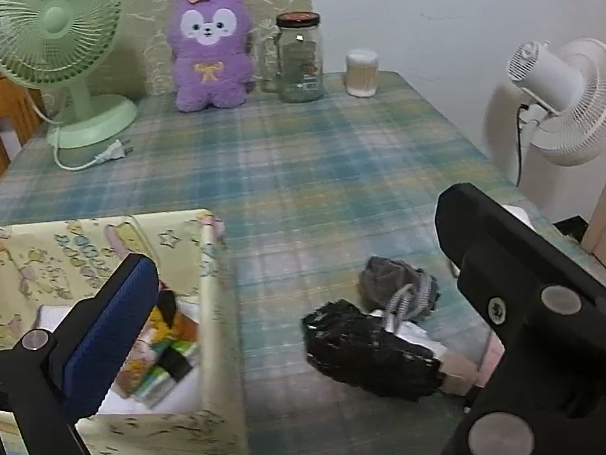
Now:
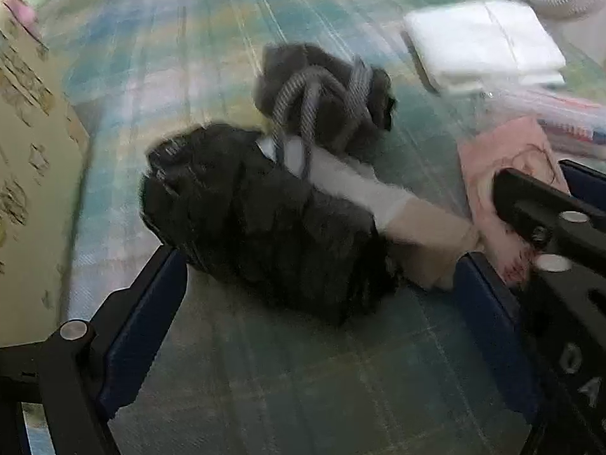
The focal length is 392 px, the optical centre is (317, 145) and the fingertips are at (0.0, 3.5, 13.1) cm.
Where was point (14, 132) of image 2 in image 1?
[228, 312]
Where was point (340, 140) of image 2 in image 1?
[407, 318]
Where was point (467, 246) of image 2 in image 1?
[478, 383]
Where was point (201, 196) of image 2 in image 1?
[350, 348]
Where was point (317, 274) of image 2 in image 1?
[402, 387]
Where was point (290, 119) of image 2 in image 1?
[394, 309]
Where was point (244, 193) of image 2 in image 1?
[376, 348]
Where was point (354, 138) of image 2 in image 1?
[416, 314]
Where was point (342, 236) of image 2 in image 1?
[419, 367]
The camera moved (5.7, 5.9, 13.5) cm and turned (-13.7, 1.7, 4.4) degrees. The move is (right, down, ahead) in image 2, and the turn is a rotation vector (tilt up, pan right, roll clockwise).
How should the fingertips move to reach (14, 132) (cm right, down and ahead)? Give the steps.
Match in image 1: (228, 312)
Lens distortion: too large to triangulate
Depth by eye ~ 11.7 cm
Right of the camera ~ -11.6 cm
Down from the camera ~ -0.5 cm
From the fingertips = (right, down, depth) - fingertips = (-11.6, -0.5, 11.7) - (0.0, 3.5, 13.1) = (-11.6, -4.0, -1.4) cm
Is that point where the fingertips would close? no
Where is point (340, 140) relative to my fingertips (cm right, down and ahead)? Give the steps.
Match in image 1: (407, 318)
Lens distortion: too large to triangulate
Depth by eye ~ 15.8 cm
Right of the camera = (x - centre x) * depth / focal length = (340 - 317) * 15.8 / 392 = 0.9 cm
Down from the camera = (y - centre y) * depth / focal length = (140 - 145) * 15.8 / 392 = -0.2 cm
From the fingertips = (right, down, depth) - fingertips = (0.9, -0.2, 15.8) - (0.0, 3.5, 13.1) = (0.9, -3.7, 2.7) cm
Is that point where the fingertips would close? no
